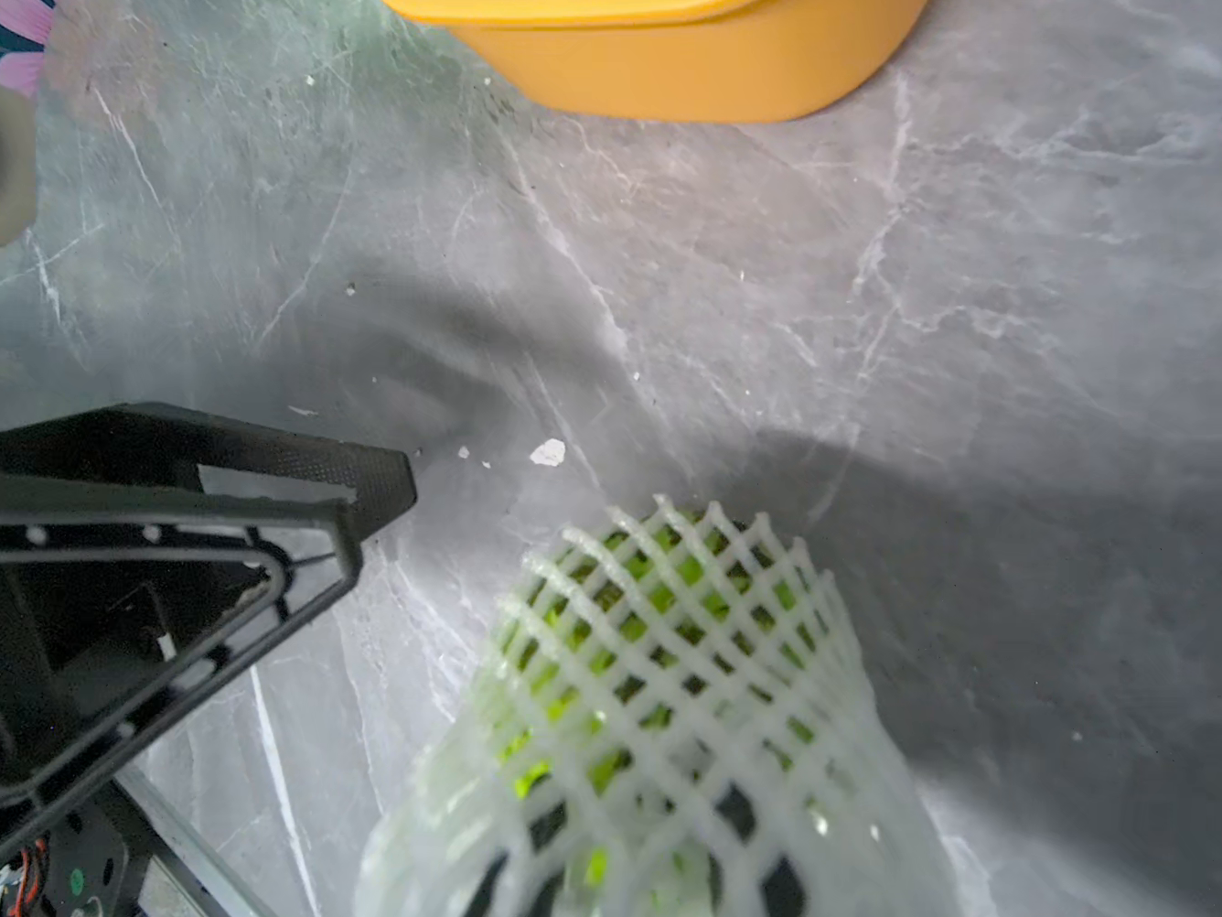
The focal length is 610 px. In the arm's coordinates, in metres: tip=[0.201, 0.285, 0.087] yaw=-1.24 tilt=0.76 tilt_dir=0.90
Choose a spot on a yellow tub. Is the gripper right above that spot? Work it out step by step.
Yellow tub: at (631, 20)
Going straight down, the gripper lands at: (758, 706)
Offset right in the picture: about -0.005 m
Offset up in the picture: about 0.141 m
Picture right, in the arm's axes = (cos(yaw), sin(yaw)) = (cos(-1.24), sin(-1.24)) = (0.325, -0.946)
Picture up, in the arm's axes = (-sin(yaw), cos(yaw)) = (0.946, 0.325)
Move = offset right * picture right + offset up * picture up = -0.005 * (0.325, -0.946) + 0.141 * (0.946, 0.325) = (0.132, 0.051) m
Target = tip + move = (0.201, 0.285) + (0.132, 0.051) = (0.333, 0.336) m
Distance to move = sqrt(0.132^2 + 0.051^2) = 0.142 m
Lined up (within 0.02 m)? 0.142 >= 0.02, so no
